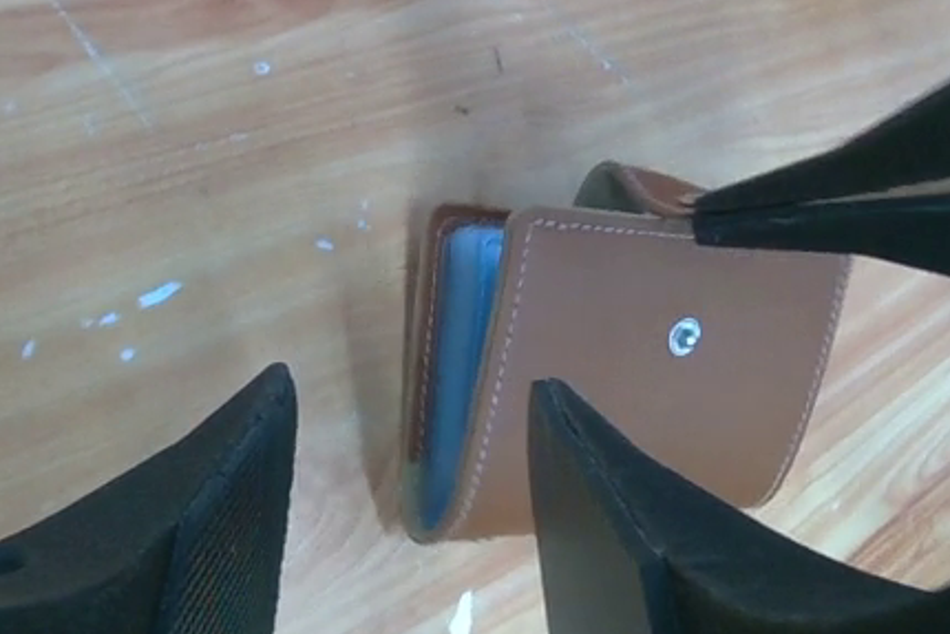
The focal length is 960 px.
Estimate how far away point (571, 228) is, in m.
0.184
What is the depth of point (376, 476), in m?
0.209
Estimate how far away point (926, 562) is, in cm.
31.3
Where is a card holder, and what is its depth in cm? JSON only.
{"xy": [679, 325], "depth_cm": 20.3}
